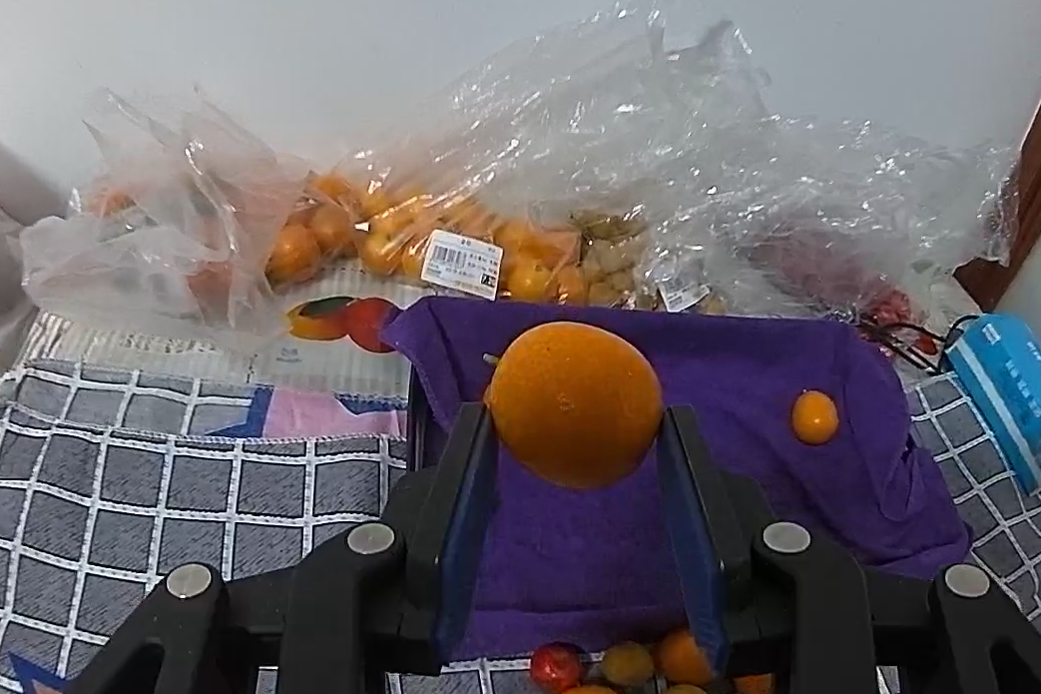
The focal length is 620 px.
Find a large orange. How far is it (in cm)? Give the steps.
Pixel: (577, 403)
Edge pixels: (538, 476), (610, 333)
Apparent span = √((610 − 538)² + (476 − 333)²) = 160 px
Physical span ≈ 2.9 cm
Depth = focal length × physical span / apparent span = 620 × 2.9 / 160 = 11.2 cm
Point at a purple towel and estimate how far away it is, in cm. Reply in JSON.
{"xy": [572, 566], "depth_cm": 28.5}
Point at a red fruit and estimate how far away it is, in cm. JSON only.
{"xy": [555, 665], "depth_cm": 22.9}
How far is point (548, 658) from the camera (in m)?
0.231
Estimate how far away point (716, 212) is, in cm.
42.5
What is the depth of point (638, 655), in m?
0.239
